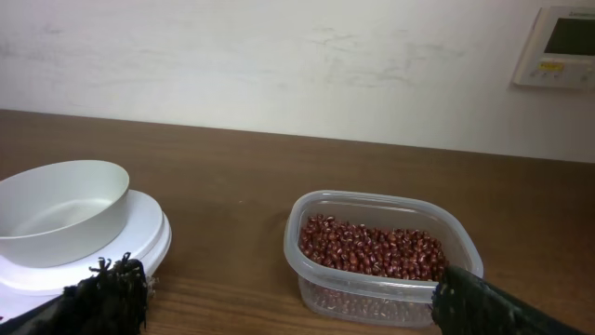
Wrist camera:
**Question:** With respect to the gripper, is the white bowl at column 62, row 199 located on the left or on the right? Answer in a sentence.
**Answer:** The lateral correction needed for the white bowl at column 62, row 199 is to the left.

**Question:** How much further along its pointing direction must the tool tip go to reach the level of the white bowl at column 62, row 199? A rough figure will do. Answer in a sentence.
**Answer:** The approach-axis offset between the TCP and the white bowl at column 62, row 199 is 20 centimeters.

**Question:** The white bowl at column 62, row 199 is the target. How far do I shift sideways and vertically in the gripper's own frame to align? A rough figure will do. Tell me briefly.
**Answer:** The gripper should go 25 centimeters left and 9 centimeters down.

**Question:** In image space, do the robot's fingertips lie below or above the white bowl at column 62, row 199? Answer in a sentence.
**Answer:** In the picture, the robot's fingertips are below the white bowl at column 62, row 199.

